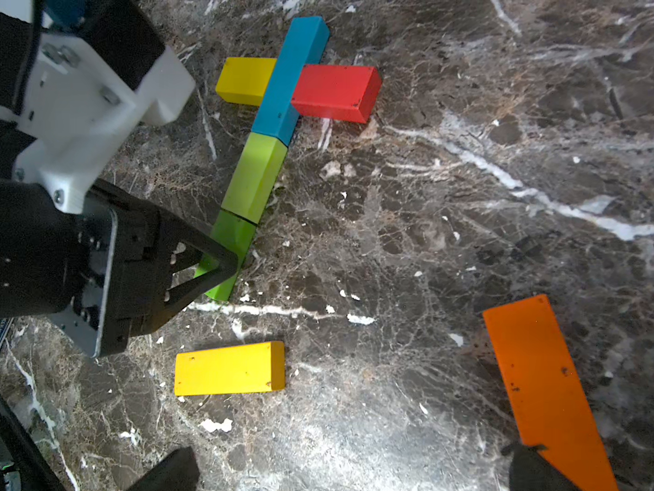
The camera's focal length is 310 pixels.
Looking down the gripper's axis, how far ahead of the tips is the long orange block located at (547, 396)? Report lengths in centimeters. Leave out the unit.
4.0

which direction should the robot hand go, and how much, to face the red block located at (337, 91) straight on
Report lengths in centimeters.
left: 0.8 / up: 10.3

Give the straight-line distance between the yellow block located at (238, 369) and the tool tip. Report lengths in centimeters. Leave out the unit.
13.7

